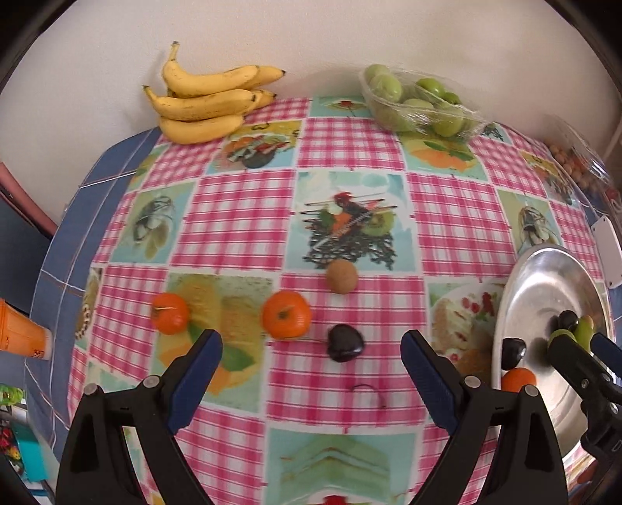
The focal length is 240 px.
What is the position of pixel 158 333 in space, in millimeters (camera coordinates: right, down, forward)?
(-149, 65, 194)

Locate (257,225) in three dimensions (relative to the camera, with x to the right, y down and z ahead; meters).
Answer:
(-0.051, -0.041, 0.230)

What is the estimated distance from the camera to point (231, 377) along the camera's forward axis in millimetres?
173

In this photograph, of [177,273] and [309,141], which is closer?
[177,273]

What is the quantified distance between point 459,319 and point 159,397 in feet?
0.694

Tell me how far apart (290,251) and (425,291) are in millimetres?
124

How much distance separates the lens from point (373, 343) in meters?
0.174

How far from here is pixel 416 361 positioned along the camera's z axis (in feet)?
0.312

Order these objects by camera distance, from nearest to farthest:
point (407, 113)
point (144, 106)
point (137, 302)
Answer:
point (137, 302)
point (407, 113)
point (144, 106)

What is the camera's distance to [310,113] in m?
0.315

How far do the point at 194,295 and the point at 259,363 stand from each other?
9.1 centimetres

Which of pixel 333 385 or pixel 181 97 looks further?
pixel 181 97

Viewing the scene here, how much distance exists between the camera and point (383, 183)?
0.236 metres

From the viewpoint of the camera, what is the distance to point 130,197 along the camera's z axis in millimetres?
286

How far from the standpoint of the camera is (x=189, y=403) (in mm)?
71

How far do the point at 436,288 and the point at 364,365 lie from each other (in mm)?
90

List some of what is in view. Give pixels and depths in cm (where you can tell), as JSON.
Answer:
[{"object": "metal bowl", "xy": [544, 280]}, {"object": "bananas", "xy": [210, 101], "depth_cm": 26.2}, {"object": "checked tablecloth", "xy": [350, 155], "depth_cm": 25.8}]

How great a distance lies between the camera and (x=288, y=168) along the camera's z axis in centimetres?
25.8
